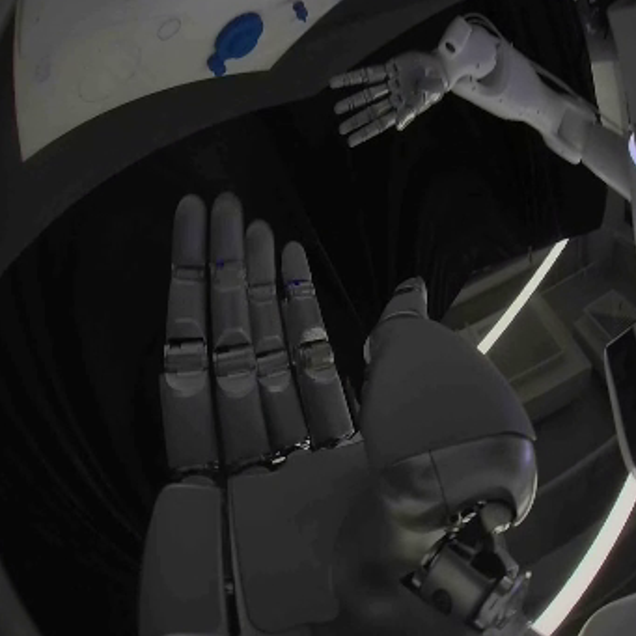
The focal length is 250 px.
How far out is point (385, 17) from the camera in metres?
0.356

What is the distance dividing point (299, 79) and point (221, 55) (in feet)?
0.971

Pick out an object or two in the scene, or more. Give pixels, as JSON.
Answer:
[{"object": "board", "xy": [138, 4]}]

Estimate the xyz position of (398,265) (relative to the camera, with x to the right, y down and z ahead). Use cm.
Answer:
(36.4, -19.1, 109.9)

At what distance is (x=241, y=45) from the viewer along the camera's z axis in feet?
0.756

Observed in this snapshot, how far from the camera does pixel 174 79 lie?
0.742ft

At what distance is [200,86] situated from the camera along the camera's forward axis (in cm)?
28.4

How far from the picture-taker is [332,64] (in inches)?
18.52

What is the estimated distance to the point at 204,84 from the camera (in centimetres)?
28.7

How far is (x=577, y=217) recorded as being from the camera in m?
0.912

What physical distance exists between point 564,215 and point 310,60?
1596 millimetres

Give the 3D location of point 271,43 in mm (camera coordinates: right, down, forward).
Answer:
(-83, -326, 290)

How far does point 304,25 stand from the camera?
282mm

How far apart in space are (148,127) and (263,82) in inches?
9.12
